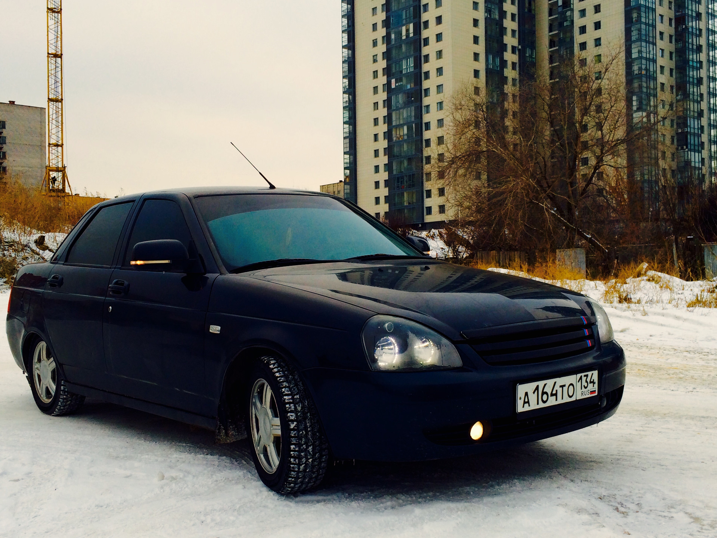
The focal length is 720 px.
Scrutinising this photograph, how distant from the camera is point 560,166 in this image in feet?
76.3

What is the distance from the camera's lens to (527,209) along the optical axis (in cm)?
2217

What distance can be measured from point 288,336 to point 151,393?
1.34 m

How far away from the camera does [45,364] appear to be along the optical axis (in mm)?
5410

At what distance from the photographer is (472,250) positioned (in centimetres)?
2469

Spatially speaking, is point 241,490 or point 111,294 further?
point 111,294

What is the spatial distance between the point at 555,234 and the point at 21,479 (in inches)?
820

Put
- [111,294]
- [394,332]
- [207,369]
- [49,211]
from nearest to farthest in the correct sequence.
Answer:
[394,332] < [207,369] < [111,294] < [49,211]

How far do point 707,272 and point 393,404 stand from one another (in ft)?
53.3

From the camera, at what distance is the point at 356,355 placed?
3.11 meters

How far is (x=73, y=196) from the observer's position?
75.6ft

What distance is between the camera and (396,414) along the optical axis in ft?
10.0

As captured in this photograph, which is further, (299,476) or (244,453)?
(244,453)

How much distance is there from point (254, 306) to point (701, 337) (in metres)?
7.22

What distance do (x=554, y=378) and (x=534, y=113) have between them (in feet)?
71.8

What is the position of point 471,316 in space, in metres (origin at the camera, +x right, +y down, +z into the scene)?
(0.51, 0.22, 3.26)

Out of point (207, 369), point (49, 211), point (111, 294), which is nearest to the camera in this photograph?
point (207, 369)

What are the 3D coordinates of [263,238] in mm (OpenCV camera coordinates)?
(-556, -176, 4199)

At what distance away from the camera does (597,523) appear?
294cm

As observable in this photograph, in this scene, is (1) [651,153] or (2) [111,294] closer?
(2) [111,294]

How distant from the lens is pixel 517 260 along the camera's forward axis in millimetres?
19281

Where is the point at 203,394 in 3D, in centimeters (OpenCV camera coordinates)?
(-83, 67, 384)

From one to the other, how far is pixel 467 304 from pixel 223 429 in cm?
146
